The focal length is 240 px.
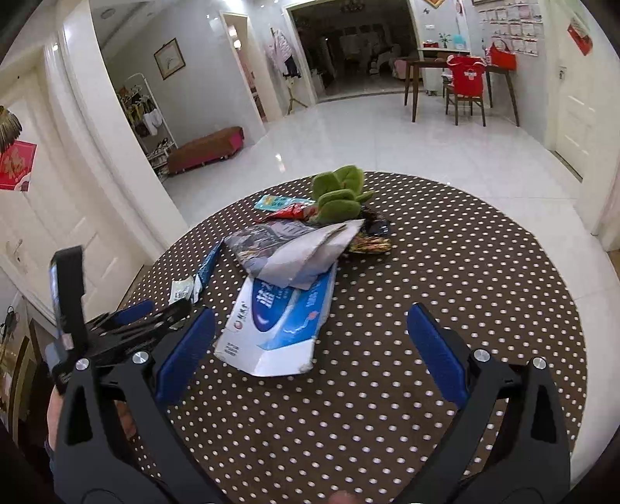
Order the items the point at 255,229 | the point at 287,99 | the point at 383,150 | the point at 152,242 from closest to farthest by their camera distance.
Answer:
1. the point at 255,229
2. the point at 152,242
3. the point at 383,150
4. the point at 287,99

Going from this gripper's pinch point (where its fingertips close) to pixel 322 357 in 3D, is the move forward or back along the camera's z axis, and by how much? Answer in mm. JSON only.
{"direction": "forward", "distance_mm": 39}

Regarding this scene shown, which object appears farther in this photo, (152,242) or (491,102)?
(491,102)

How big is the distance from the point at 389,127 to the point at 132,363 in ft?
8.83

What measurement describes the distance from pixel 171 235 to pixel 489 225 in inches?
75.00

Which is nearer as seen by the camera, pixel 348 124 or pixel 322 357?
pixel 322 357

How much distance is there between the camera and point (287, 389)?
0.511 ft

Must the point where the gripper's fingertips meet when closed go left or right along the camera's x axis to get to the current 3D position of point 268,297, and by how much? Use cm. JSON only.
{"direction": "left", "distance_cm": 3.7}

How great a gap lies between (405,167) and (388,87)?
3.07 meters

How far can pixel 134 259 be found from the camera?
1533mm

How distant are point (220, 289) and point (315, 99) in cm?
443.1

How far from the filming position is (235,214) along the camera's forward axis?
355 mm

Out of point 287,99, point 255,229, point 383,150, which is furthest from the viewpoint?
point 287,99

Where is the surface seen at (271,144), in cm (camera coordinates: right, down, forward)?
(-48.1, -117.6, 275.2)

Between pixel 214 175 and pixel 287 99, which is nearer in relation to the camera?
pixel 214 175

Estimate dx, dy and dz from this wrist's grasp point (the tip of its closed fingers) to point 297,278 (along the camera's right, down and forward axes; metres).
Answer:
(-0.013, -0.005, 0.068)

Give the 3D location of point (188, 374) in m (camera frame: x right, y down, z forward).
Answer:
(-0.046, 0.051, 0.072)

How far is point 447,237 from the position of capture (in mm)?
214

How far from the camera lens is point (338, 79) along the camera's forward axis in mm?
4377

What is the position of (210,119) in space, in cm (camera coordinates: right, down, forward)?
(-135.6, -162.6, 275.6)

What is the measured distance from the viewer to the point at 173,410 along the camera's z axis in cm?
15.2

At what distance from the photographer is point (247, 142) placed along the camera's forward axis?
116.74 inches

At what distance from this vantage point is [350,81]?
433.2 centimetres

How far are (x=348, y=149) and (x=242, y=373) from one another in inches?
85.19

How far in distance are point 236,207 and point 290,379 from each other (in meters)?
0.28

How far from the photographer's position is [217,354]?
0.16 m

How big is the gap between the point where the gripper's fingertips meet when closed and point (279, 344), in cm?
5.7
